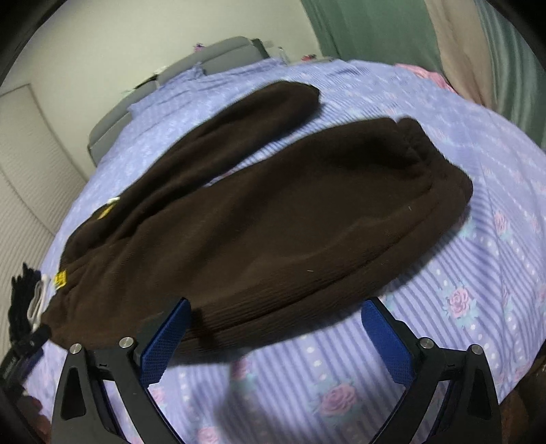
3D dist point column 173, row 96 to point column 365, row 352 ... 1.580 m
closer to viewer point column 400, row 317 vs point column 173, row 96 ... point column 400, row 317
camera-to-point column 365, row 352 distance ... 0.099 m
range to point column 307, row 405 ... 0.091 m
